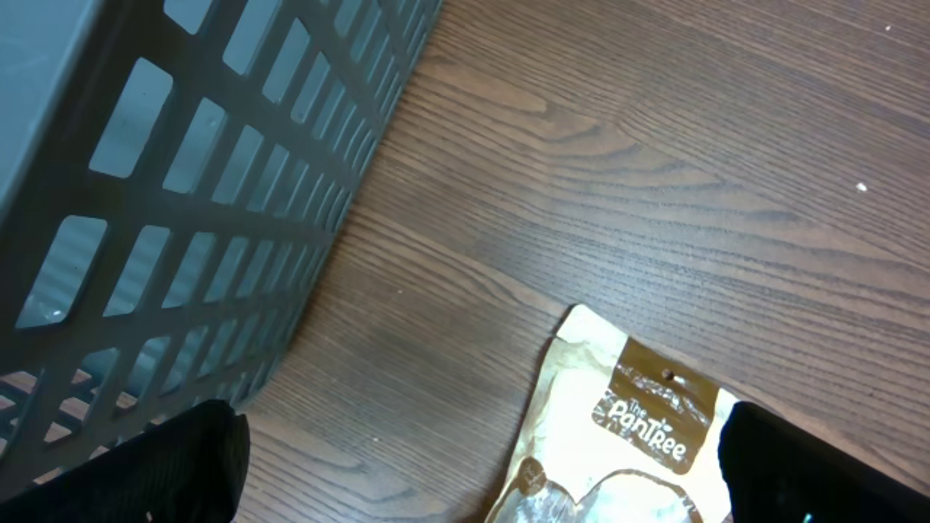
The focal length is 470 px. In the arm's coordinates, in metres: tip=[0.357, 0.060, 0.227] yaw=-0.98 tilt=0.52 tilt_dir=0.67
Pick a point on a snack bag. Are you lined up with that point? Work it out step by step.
Snack bag: at (615, 462)
Going straight down, the gripper lands at: (481, 331)
Error right in the picture ≈ 0.087 m
Error up in the picture ≈ -0.082 m
Picture right, in the arm's axes = (cos(yaw), sin(yaw)) = (cos(-0.98), sin(-0.98)) = (0.557, -0.830)
Picture up, in the arm's axes = (-sin(yaw), cos(yaw)) = (0.830, 0.557)
Move = error right × picture right + error up × picture up = 0.087 × (0.557, -0.830) + (-0.082) × (0.830, 0.557) = (-0.020, -0.118) m
New position = tip + move = (0.357, 0.060) + (-0.020, -0.118) = (0.337, -0.058) m
Length of the move = √((-0.020)² + (-0.118)²) = 0.120 m
Lined up (within 0.02 m)? 0.120 ≥ 0.02, so no
